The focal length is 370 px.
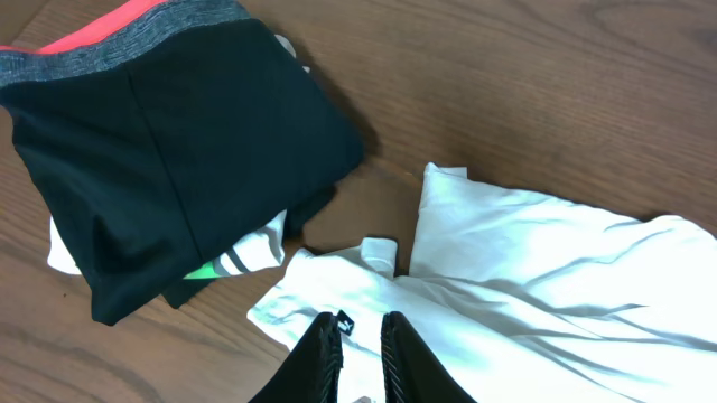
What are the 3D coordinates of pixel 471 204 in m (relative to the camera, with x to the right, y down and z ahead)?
(0.095, 0.002, 0.313)

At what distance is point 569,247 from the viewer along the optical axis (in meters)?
0.296

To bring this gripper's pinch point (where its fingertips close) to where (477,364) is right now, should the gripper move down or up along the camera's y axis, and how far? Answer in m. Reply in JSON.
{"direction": "down", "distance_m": 0.078}

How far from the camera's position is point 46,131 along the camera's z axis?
0.227 meters

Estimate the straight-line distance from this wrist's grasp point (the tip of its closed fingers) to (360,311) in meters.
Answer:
0.182

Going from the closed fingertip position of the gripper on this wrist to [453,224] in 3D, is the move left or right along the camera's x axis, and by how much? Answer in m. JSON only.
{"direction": "right", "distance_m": 0.079}

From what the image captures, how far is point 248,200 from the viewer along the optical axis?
231mm

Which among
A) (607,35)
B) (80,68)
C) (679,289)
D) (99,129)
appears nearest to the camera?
(99,129)

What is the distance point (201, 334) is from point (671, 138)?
17.36 inches

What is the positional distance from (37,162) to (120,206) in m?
0.070

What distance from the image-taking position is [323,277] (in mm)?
289

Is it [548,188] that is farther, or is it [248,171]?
[548,188]

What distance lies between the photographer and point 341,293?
11.12 inches

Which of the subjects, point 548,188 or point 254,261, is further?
point 548,188

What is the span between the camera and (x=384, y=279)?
281mm

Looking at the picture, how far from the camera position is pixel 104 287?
208 mm

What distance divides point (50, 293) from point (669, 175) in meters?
0.547

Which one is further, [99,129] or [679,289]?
[679,289]

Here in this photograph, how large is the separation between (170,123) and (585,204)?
0.328 metres

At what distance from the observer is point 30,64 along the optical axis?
0.821 ft

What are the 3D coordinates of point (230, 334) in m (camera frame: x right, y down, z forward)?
(-0.106, 0.106, 0.292)

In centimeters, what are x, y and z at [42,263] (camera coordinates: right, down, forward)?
(-28.8, 5.5, 32.4)

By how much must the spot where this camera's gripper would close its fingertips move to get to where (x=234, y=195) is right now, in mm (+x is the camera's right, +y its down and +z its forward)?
(-78, -38, 133)

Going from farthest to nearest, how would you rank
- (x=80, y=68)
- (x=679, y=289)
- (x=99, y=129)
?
(x=679, y=289) → (x=80, y=68) → (x=99, y=129)

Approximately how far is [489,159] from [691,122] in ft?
0.615

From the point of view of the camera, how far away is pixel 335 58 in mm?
378

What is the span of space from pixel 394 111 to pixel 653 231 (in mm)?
240
